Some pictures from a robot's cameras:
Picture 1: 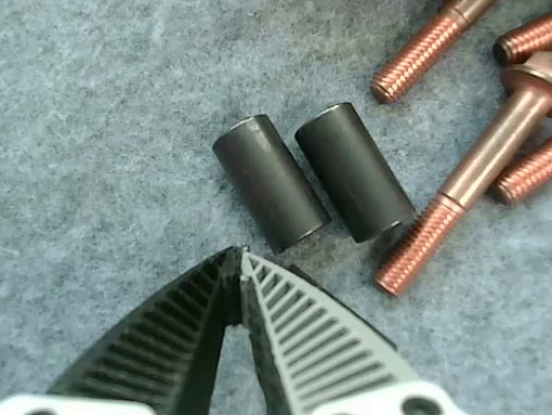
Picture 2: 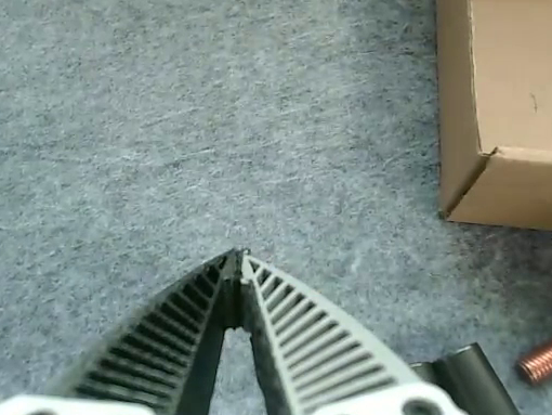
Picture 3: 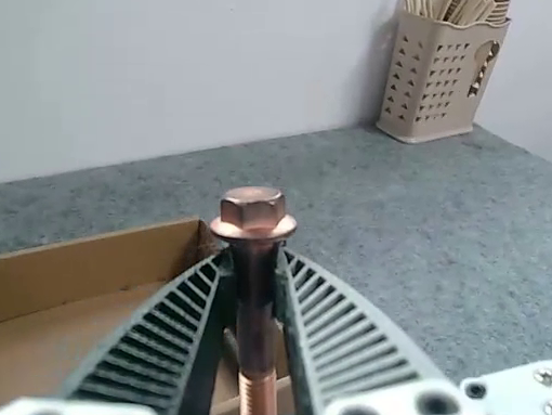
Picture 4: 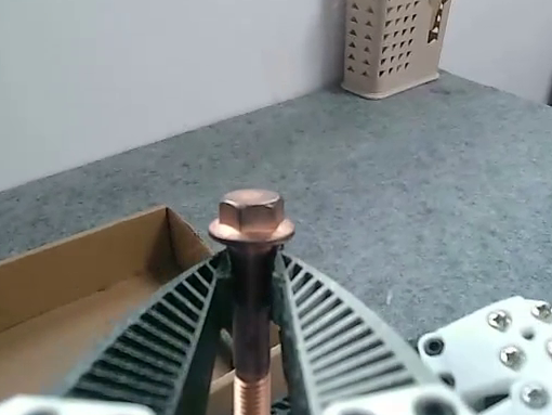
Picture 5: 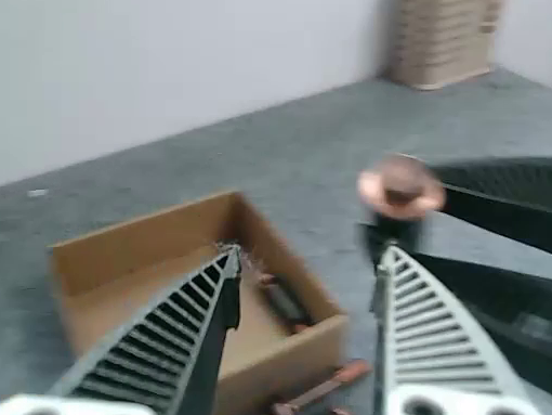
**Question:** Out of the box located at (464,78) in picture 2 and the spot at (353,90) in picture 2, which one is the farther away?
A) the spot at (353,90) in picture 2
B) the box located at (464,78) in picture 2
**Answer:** A

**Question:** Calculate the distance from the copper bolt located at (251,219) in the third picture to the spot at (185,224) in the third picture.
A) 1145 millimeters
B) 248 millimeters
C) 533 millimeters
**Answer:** B

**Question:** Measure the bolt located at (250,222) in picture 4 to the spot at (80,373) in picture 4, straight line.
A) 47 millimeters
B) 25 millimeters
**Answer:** A

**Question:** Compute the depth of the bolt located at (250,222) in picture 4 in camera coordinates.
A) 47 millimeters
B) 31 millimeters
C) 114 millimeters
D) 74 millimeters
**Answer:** C

